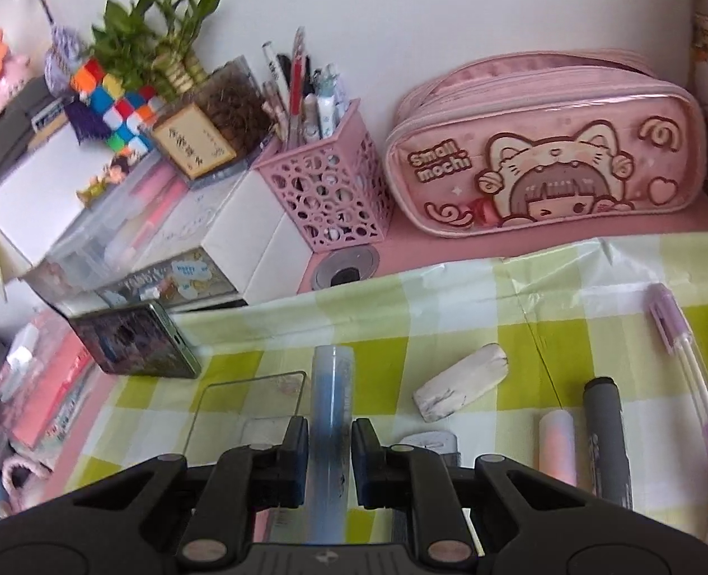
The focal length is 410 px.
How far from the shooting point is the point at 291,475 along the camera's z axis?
0.297 feet

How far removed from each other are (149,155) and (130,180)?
3.3 centimetres

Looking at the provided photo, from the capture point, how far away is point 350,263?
1.084 feet

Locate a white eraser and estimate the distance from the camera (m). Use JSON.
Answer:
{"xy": [460, 382], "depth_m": 0.191}

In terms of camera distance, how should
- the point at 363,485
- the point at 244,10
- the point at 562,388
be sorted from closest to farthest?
the point at 363,485 → the point at 562,388 → the point at 244,10

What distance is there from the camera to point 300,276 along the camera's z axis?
0.342 m

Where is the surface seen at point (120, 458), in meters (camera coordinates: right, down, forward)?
(-0.191, 0.137, 0.282)

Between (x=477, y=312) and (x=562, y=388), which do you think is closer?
(x=562, y=388)

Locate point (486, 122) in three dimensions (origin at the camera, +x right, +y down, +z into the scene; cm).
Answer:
(7.6, -9.6, 21.9)

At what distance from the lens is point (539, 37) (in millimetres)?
242

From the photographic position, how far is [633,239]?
0.655ft

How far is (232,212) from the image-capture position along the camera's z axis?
276 millimetres

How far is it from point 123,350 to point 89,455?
0.105 meters

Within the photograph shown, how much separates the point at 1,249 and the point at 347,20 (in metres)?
0.309

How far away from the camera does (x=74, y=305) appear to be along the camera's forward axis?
1.103ft

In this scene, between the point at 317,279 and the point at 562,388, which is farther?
the point at 317,279

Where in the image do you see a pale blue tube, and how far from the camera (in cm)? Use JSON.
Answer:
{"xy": [332, 407], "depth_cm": 13.3}

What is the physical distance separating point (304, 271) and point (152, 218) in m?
0.134

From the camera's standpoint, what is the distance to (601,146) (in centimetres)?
20.9
